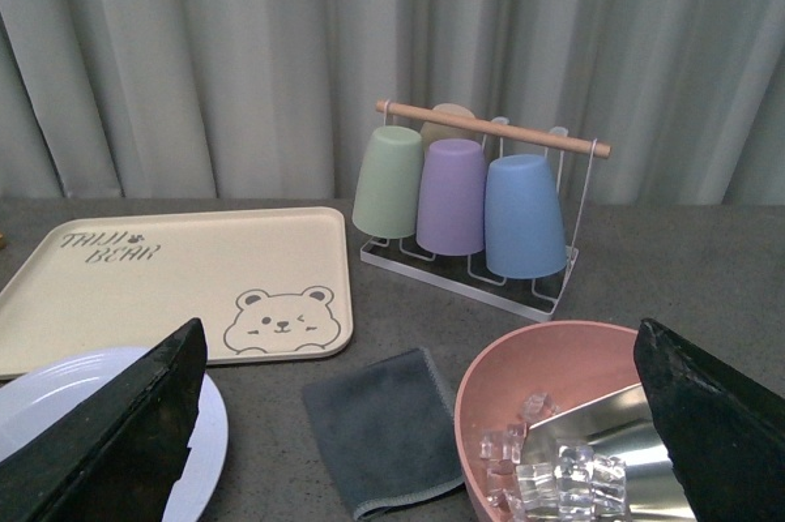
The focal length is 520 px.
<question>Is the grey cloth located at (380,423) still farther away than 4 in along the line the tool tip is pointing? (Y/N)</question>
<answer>Y.</answer>
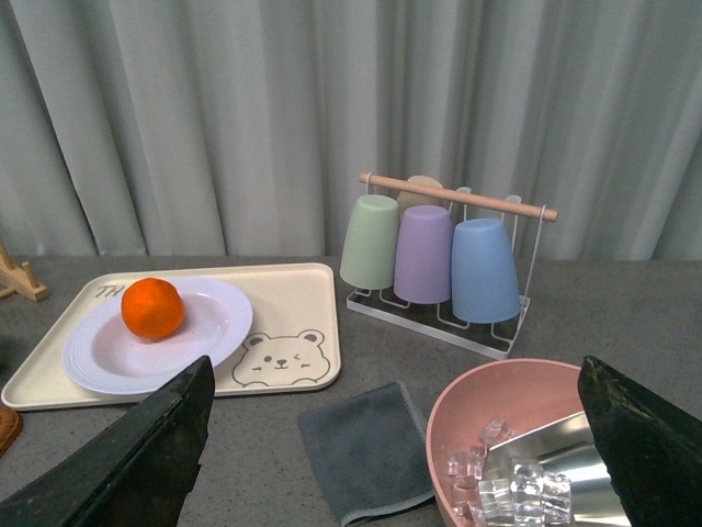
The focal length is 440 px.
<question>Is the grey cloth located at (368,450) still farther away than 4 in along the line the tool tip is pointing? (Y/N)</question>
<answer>Y.</answer>
